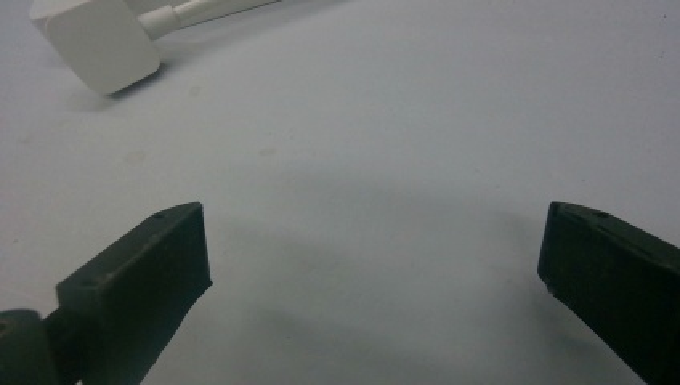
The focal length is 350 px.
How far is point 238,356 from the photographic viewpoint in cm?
10.1

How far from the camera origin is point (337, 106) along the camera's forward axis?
15.1 centimetres

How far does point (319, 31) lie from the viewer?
182 millimetres

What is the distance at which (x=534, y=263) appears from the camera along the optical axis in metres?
0.10

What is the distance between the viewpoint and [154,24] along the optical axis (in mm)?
167

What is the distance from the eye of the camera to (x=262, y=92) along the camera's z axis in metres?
0.16

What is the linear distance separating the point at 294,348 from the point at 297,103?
3.97 inches

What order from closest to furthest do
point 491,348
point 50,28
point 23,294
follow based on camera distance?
point 491,348 → point 23,294 → point 50,28

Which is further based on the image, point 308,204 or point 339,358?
point 308,204

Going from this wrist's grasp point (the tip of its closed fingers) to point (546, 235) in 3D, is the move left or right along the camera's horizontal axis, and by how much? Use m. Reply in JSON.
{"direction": "right", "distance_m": 0.041}

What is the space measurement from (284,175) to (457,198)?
0.210 feet

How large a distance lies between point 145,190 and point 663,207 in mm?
182

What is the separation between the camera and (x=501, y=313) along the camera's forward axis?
0.323 feet

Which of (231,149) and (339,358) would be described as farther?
(231,149)

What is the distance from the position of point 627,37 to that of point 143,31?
0.22 meters

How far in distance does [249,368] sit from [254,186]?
63 mm

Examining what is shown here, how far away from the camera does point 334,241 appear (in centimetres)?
11.7

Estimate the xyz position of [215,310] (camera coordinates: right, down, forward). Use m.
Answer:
(-0.039, 0.037, 0.109)

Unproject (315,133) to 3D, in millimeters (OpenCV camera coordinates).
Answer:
(-10, -24, 144)

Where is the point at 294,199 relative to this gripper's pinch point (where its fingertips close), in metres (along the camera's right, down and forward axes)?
(-0.025, -0.004, 0.015)

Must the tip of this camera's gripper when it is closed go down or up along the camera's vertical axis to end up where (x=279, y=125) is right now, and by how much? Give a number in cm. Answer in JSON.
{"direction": "up", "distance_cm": 3.5}

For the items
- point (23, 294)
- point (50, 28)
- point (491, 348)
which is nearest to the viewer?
point (491, 348)

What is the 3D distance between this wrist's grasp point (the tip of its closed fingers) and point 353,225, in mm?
9

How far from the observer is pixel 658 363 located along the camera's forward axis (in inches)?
2.45

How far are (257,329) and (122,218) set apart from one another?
0.07 meters

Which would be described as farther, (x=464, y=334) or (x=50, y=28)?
(x=50, y=28)

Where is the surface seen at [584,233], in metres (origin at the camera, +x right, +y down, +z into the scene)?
(0.052, 0.009, 0.073)
